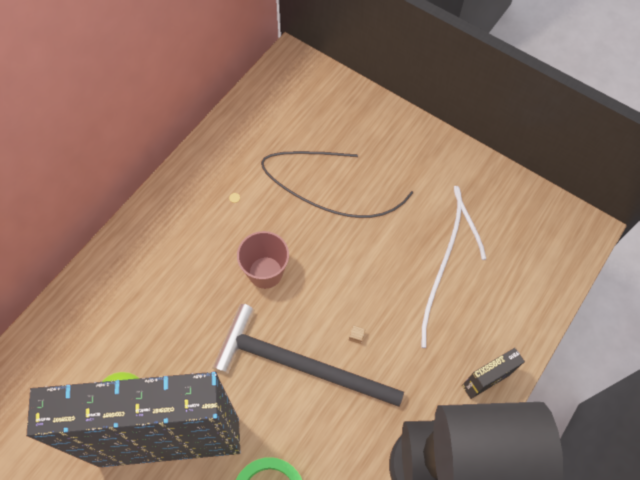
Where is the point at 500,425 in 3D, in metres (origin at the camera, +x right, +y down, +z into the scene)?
(0.167, 0.172, 0.638)

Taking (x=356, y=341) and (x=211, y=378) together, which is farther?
(x=356, y=341)

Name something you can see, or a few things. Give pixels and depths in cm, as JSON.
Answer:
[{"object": "hammer", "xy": [295, 361], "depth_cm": 106.1}]

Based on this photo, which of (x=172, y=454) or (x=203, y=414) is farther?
(x=172, y=454)

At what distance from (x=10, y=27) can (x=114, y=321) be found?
1.589 ft

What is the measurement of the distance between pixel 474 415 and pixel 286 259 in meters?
0.495

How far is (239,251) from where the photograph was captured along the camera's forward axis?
1.084 m

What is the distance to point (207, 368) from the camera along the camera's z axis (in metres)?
1.080

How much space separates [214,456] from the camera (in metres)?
1.022

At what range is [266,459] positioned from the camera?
1.000m

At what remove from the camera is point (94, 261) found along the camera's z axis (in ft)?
3.783

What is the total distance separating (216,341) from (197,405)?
33.2cm

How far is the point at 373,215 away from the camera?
3.908 feet

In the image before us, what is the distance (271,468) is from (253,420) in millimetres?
79

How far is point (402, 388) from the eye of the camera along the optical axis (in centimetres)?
107.1

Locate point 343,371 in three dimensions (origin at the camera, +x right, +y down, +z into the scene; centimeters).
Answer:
(3.6, 20.2, 105.7)

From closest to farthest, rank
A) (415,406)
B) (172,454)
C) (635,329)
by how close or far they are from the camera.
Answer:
(172,454) → (415,406) → (635,329)

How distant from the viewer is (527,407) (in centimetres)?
65.9
